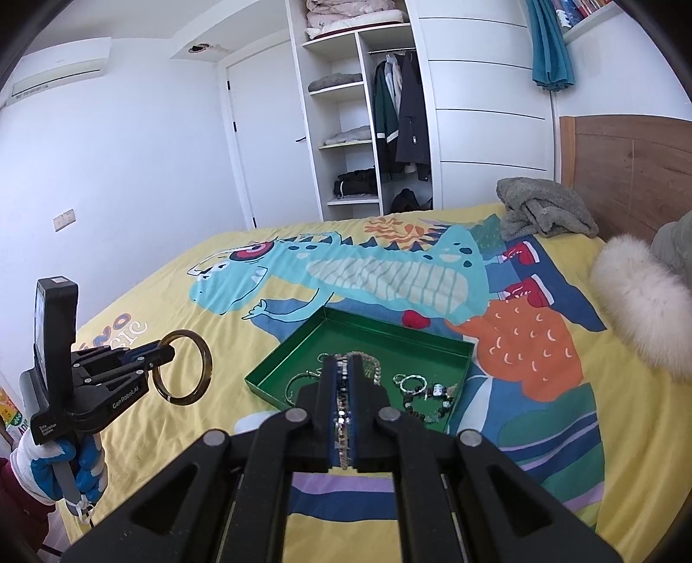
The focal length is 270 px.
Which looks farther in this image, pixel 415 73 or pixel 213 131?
pixel 213 131

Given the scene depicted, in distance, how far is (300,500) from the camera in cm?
24.1

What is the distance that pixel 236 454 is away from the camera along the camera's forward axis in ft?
0.210

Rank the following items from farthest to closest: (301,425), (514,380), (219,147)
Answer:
(219,147)
(514,380)
(301,425)

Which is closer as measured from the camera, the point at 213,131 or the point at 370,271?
the point at 370,271

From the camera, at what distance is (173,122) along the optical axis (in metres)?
1.552

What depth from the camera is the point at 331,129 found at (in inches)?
64.46

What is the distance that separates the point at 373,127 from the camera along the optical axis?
1.329 metres

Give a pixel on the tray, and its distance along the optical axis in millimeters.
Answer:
[277,352], 443 millimeters

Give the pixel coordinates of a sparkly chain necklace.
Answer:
[343, 402]

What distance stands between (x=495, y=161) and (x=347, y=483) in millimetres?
1513

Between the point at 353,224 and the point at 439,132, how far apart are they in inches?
29.23

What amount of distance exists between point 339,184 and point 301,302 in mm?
1328

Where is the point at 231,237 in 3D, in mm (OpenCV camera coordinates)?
(-587, -286, 1303)

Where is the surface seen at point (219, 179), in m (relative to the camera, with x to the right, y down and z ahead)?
(-1.177, -1.072, 2.189)

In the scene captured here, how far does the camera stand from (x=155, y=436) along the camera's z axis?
12.58 inches

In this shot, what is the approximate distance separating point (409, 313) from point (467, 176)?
3.738 feet

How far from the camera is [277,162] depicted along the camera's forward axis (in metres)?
2.154

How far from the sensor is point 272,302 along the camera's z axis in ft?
2.064
